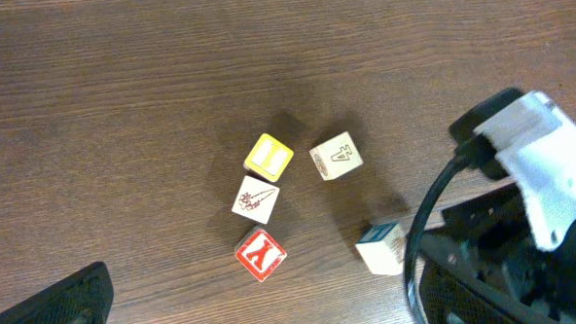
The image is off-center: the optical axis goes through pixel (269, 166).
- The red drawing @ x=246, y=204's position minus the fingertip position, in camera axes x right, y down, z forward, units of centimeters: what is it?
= -1.7, -0.4, 15.2
